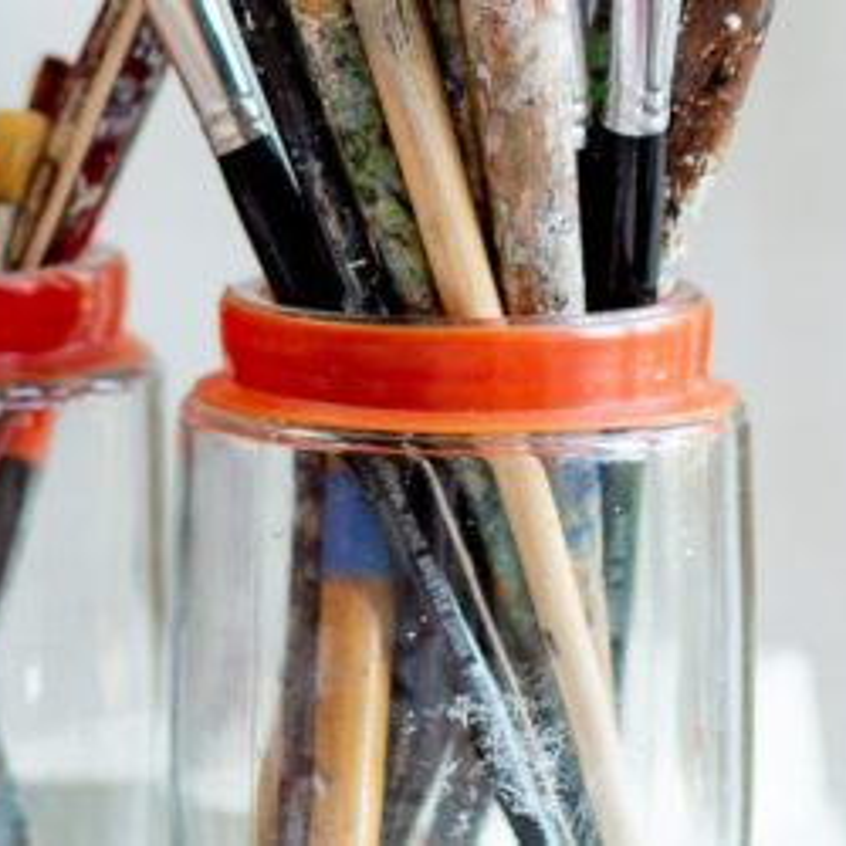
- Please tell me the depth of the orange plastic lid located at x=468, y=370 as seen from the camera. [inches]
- About 34.1in from the camera.
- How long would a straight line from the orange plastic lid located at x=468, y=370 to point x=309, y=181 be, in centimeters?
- ~4.3cm
